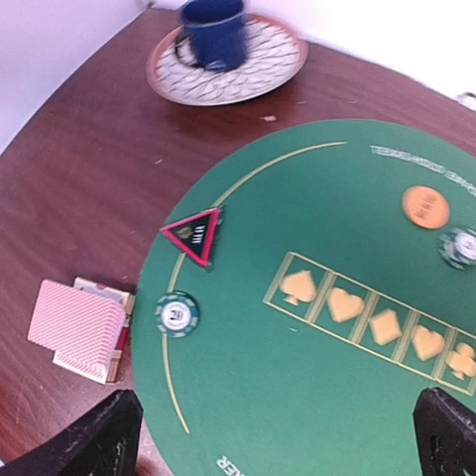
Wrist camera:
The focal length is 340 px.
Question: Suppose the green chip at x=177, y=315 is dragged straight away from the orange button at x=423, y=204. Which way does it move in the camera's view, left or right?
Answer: Left

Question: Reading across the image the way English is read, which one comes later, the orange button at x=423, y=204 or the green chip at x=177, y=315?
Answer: The orange button

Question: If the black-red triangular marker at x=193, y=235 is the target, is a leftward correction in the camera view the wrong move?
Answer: No

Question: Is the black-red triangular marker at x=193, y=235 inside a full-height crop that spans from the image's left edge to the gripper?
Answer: Yes

